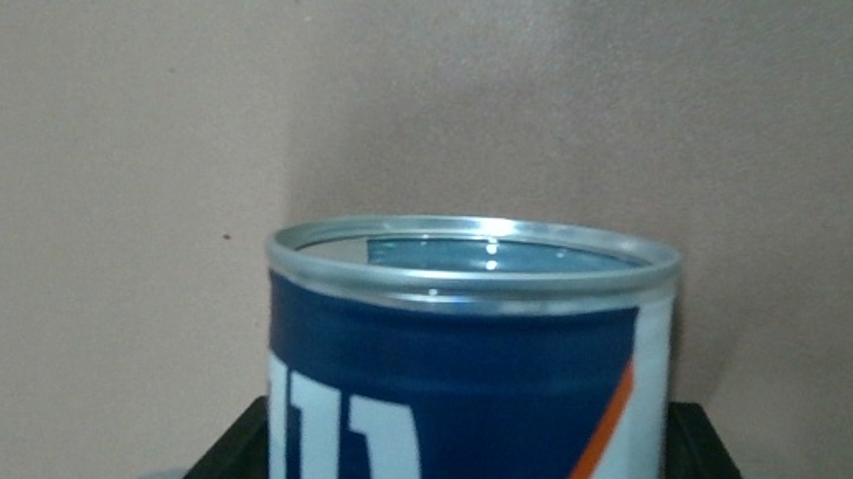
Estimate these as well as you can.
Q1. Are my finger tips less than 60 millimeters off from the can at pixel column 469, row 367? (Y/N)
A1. N

